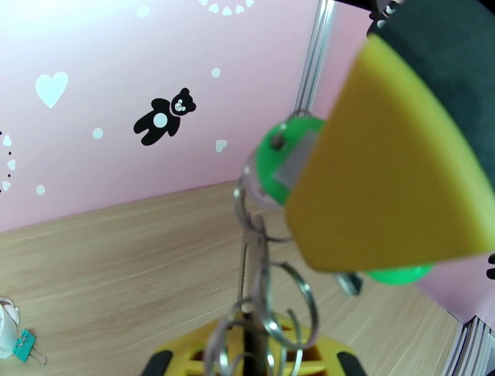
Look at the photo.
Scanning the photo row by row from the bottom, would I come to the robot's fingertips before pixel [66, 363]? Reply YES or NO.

NO

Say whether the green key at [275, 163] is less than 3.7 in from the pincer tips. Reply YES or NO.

YES

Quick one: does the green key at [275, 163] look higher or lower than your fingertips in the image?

higher

